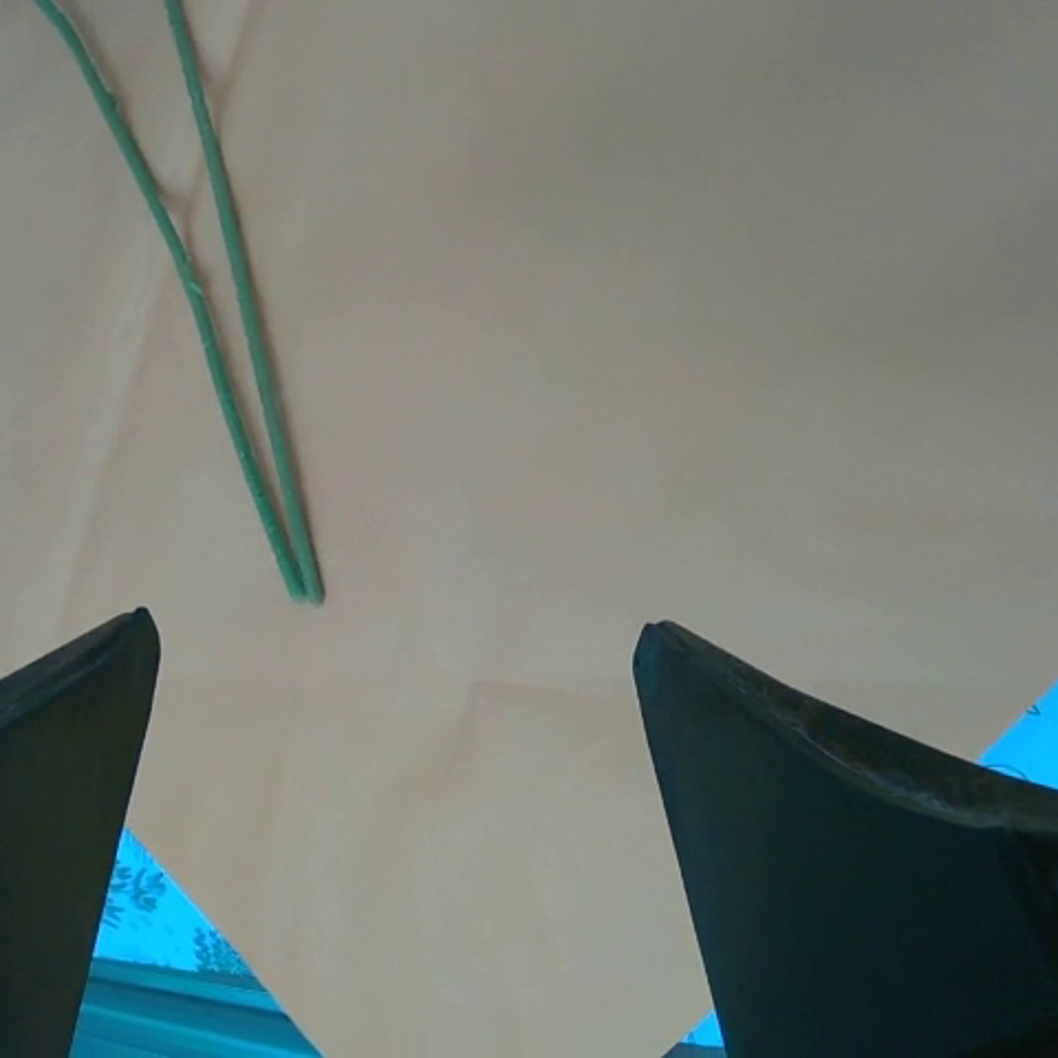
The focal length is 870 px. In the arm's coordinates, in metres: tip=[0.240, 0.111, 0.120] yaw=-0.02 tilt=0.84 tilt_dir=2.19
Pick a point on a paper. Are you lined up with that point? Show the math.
Paper: pixel (691, 314)
Going straight down, the gripper lands at: (617, 521)
Gap right in the picture ~ 0.016 m
Gap up in the picture ~ 0.054 m
Picture right, in the arm's axes = (cos(yaw), sin(yaw)) = (cos(-0.02), sin(-0.02)) = (1.000, -0.020)
Picture up, in the arm's axes = (-sin(yaw), cos(yaw)) = (0.020, 1.000)
Move = gap right * picture right + gap up * picture up = 0.016 * (1.000, -0.020) + 0.054 * (0.020, 1.000) = (0.017, 0.054) m
New position = tip + move = (0.240, 0.111) + (0.017, 0.054) = (0.257, 0.165) m
Distance to move = sqrt(0.017**2 + 0.054**2) = 0.057 m
Lined up (within 0.02 m)? 0.057 >= 0.02, so no
